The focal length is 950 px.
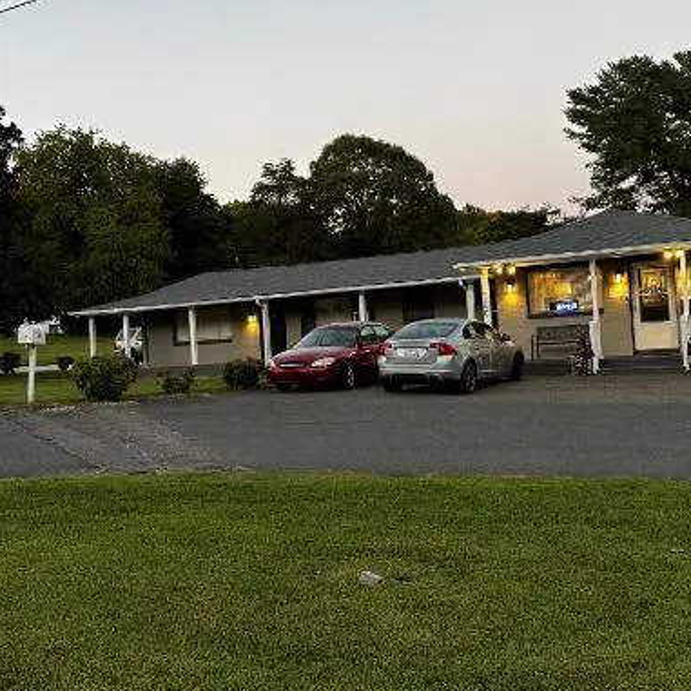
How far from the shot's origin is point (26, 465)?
1035 cm

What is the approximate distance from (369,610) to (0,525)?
11.5 ft

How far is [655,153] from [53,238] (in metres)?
40.6

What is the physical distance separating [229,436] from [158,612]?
25.5ft

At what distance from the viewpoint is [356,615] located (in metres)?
4.80

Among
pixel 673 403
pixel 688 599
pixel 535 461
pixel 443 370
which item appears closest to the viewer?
pixel 688 599

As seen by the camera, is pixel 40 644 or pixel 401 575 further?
pixel 401 575

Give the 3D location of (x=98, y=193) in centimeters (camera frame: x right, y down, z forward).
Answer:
(-1769, -1093, 6698)

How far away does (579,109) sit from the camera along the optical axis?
6155cm

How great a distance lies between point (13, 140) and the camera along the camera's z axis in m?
43.0

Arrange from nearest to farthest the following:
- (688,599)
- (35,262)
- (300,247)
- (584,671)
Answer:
(584,671)
(688,599)
(35,262)
(300,247)

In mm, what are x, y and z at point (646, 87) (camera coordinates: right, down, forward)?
(18277, -15719, 58980)

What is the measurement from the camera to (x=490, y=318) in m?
26.5

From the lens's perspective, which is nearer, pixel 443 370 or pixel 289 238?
pixel 443 370

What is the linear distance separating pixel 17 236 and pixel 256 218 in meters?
32.9

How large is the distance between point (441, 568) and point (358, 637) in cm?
129

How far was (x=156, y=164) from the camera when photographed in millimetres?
75855

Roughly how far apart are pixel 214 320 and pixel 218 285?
1.31 meters

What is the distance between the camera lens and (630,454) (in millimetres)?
10120

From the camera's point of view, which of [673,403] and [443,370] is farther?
[443,370]

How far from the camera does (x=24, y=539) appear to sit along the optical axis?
666cm

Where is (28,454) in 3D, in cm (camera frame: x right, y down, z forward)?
(-378, 130, 1116)

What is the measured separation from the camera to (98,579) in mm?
5470
